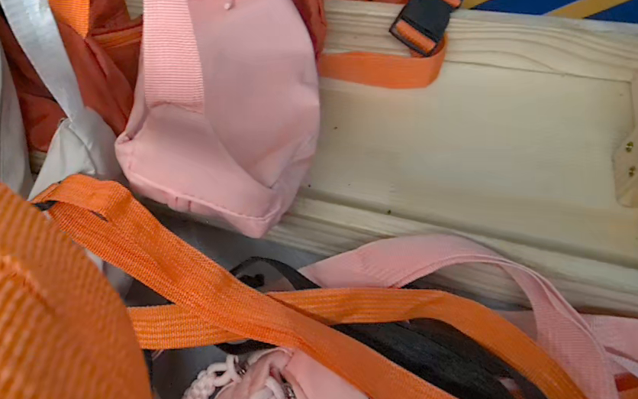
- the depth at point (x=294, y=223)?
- 40.5 cm.
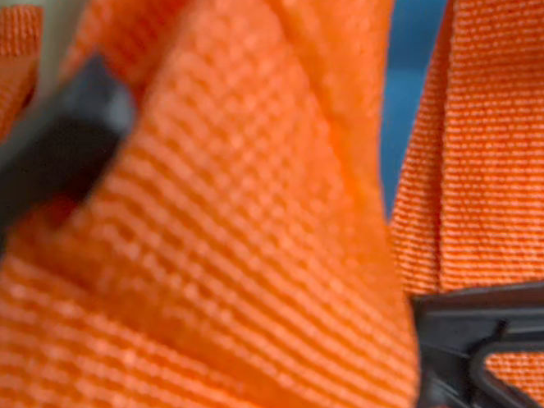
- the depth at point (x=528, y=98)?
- 12.1 cm.
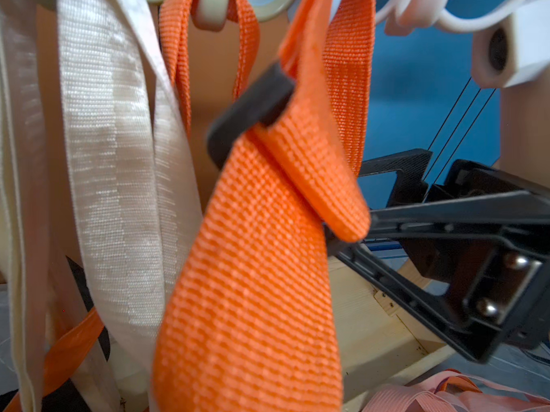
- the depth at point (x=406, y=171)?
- 21.6 cm.
